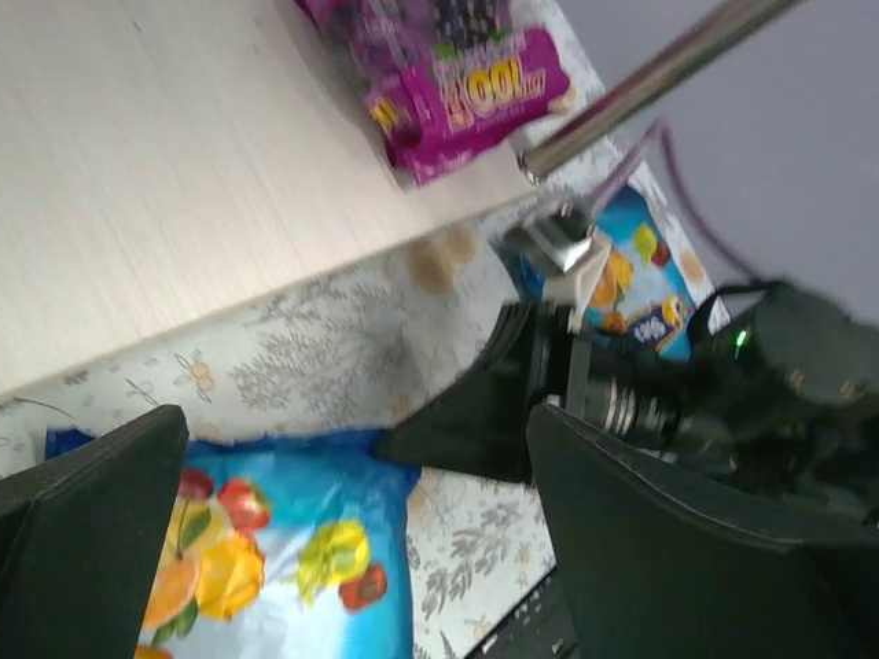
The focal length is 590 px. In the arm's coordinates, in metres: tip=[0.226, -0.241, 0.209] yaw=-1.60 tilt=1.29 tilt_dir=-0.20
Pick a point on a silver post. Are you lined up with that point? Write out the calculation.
Silver post: pixel (561, 143)
Spot straight below the gripper: (207, 474)
Gap right in the picture ~ 0.213 m
Gap up in the picture ~ 0.236 m
Picture right, in the arm's axes = (cos(yaw), sin(yaw)) = (cos(-1.60), sin(-1.60)) = (-0.029, -1.000)
Picture up, in the arm's axes = (-sin(yaw), cos(yaw)) = (1.000, -0.029)
Move = gap right * picture right + gap up * picture up = 0.213 * (-0.029, -1.000) + 0.236 * (1.000, -0.029) = (0.230, -0.220) m
New position = tip + move = (0.226, -0.241) + (0.230, -0.220) = (0.456, -0.461) m
Length of the move = sqrt(0.230**2 + (-0.220)**2) = 0.318 m
Lined up (within 0.02 m)? 0.318 >= 0.02, so no
